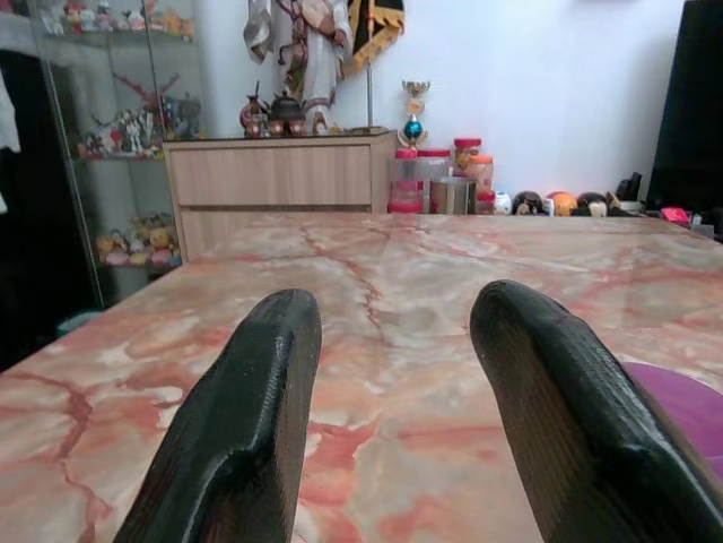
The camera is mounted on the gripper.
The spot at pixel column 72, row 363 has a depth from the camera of forty-four centimetres.
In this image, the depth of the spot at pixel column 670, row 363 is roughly forty-two centimetres.
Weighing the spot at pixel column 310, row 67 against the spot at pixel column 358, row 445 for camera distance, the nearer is the spot at pixel column 358, row 445.
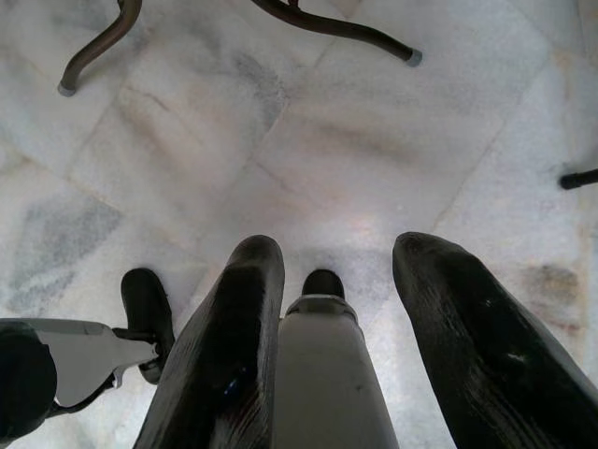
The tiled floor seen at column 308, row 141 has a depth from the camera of sixty-six centimetres.
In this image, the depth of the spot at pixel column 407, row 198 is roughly sixty-four centimetres.
